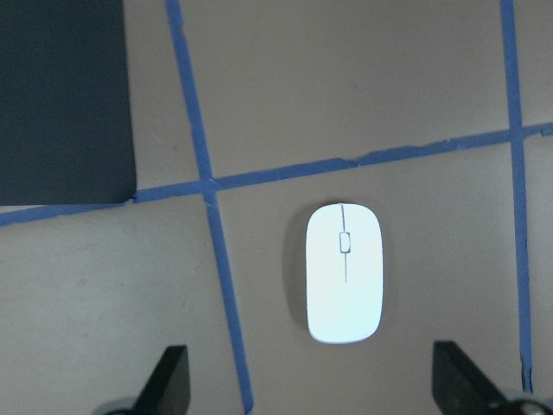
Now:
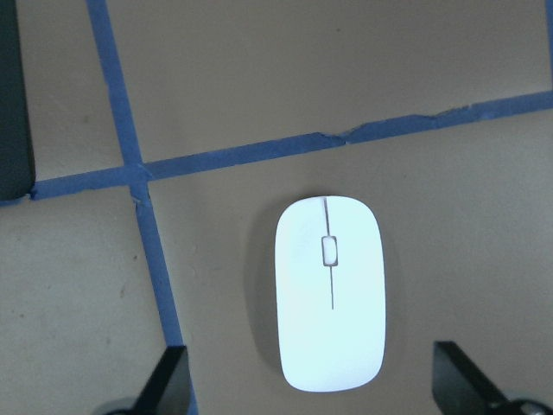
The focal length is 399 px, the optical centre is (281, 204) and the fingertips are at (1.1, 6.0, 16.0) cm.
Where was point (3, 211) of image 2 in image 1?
[112, 210]
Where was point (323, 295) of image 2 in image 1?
[339, 273]
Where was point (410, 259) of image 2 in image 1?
[402, 249]
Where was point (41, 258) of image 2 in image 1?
[138, 244]
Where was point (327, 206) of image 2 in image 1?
[343, 210]
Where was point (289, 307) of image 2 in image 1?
[316, 280]
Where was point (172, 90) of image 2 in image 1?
[236, 128]
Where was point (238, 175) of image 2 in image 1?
[280, 187]
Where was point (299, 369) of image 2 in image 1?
[322, 325]
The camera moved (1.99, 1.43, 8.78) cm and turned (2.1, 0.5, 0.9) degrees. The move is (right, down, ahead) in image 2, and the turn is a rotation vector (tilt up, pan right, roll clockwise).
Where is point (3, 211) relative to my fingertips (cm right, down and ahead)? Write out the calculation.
Same point in image 1: (112, 210)
Lens distortion: small
Without the rotation = (112, 210) rotated by (-2.1, -0.5, -0.9) degrees = (108, 227)
Disparity in x = 108 - 3 = 105 px
Pixels from centre = 108 - 281 = -173 px
Depth = (focal length * move right - pixels from centre * move ahead) / disparity = (399 * 1.99 - (-173) * 8.78) / 105 = (794.01 - (-1518.94)) / 105 = 2312.95 / 105 = 22.0 cm
Right of the camera = (x - centre x) * depth / focal length = (3 - 281) * 22.0 / 399 = -15.3 cm
Down from the camera = (y - centre y) * depth / focal length = (211 - 204) * 22.0 / 399 = 0.4 cm
From the fingertips = (right, down, depth) - fingertips = (-15.3, 0.4, 22.0) - (1.1, 6.0, 16.0) = (-16.4, -5.6, 6.0) cm
Between the fingers? no
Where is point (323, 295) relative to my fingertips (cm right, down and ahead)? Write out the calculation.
Same point in image 1: (339, 273)
Lens distortion: small
Without the rotation = (339, 273) rotated by (-2.1, -0.5, -0.9) degrees = (337, 287)
Disparity in x = 337 - 323 = 14 px
Pixels from centre = 337 - 281 = 56 px
Depth = (focal length * move right - pixels from centre * move ahead) / disparity = (399 * 1.99 - 56 * 8.78) / 14 = (794.01 - 491.68) / 14 = 302.33 / 14 = 21.6 cm
Right of the camera = (x - centre x) * depth / focal length = (323 - 281) * 21.6 / 399 = 2.3 cm
Down from the camera = (y - centre y) * depth / focal length = (295 - 204) * 21.6 / 399 = 4.9 cm
From the fingertips = (right, down, depth) - fingertips = (2.3, 4.9, 21.6) - (1.1, 6.0, 16.0) = (1.2, -1.1, 5.6) cm
Between the fingers? no
